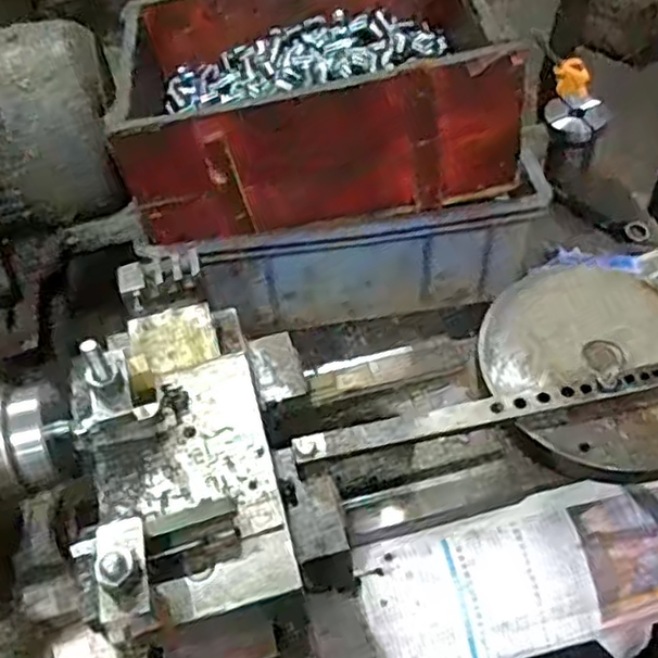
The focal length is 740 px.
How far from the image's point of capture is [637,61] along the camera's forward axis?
8.027ft

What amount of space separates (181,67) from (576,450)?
0.555 metres

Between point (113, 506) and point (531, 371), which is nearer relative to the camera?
point (113, 506)

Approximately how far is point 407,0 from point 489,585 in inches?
23.29

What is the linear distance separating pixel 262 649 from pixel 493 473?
0.207 m

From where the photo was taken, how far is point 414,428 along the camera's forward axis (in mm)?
536

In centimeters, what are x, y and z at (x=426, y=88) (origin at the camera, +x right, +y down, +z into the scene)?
(8.1, -20.0, 61.1)

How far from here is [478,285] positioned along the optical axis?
78.6 centimetres

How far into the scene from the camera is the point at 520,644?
58.8 centimetres

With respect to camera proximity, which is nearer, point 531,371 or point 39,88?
point 531,371

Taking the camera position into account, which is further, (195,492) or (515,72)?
(515,72)

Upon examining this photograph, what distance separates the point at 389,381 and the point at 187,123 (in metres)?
0.280

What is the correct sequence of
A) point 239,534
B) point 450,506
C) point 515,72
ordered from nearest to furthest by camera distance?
1. point 239,534
2. point 450,506
3. point 515,72

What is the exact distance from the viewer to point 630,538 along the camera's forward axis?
23.70 inches

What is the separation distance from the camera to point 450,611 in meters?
0.587

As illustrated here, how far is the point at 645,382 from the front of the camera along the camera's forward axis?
1.827ft

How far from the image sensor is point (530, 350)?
1.940 ft

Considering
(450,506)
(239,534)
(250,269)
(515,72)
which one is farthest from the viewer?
(250,269)

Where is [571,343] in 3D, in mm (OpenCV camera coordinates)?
(194, 12, 593)

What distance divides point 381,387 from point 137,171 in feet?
0.914

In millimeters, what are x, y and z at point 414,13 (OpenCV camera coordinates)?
(91, -338, 784)

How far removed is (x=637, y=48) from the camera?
2.419m

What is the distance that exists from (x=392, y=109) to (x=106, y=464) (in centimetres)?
37.1
